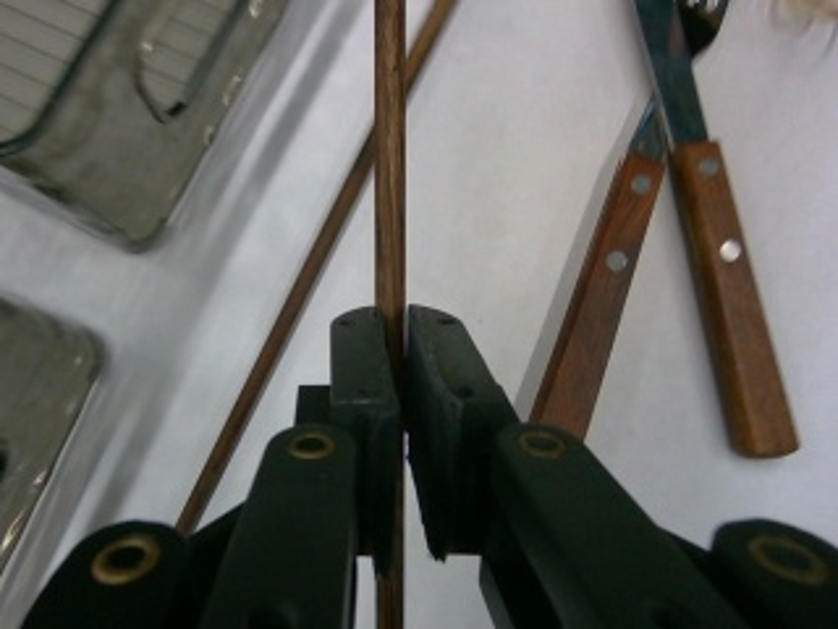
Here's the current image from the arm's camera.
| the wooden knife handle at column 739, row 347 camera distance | 16.7 centimeters |
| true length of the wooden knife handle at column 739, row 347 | 9.5 centimeters |
